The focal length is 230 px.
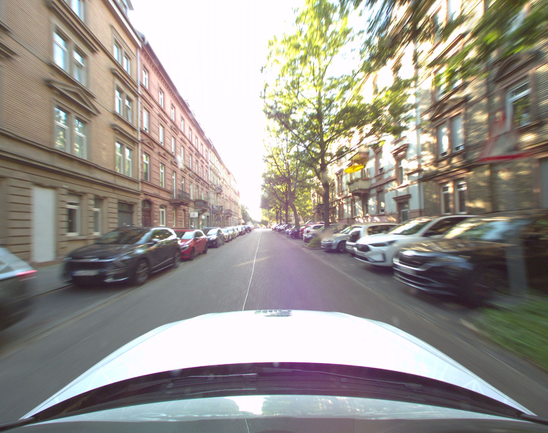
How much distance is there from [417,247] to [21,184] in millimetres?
12678

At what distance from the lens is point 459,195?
1336 cm

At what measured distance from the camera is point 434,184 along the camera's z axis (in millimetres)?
14788

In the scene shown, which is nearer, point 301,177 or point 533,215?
point 533,215

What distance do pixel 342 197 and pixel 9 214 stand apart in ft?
97.4

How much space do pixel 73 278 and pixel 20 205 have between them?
5.51m

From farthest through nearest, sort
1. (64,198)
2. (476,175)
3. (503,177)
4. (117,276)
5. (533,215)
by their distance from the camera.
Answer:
(476,175) → (503,177) → (64,198) → (117,276) → (533,215)

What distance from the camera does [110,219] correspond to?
1298 cm

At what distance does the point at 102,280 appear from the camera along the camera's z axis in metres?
5.54

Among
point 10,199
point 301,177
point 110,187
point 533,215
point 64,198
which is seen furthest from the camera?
point 301,177

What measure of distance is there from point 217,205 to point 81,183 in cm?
3358

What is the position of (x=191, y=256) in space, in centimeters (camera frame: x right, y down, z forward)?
(-397, 190, 1081)

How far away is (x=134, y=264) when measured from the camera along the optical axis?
5.97 m

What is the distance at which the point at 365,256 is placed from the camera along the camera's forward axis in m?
7.09

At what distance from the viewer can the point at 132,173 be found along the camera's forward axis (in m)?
15.8

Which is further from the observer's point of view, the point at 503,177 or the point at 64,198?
the point at 503,177

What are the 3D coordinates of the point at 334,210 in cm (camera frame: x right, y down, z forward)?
(924, -79, 3545)

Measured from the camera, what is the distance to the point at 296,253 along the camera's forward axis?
12356 millimetres

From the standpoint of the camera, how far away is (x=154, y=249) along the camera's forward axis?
7.17m

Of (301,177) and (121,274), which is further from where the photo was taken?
(301,177)

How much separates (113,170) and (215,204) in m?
29.0

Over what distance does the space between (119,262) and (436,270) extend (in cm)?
697

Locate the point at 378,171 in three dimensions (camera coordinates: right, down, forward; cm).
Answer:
(1000, -424, 2243)
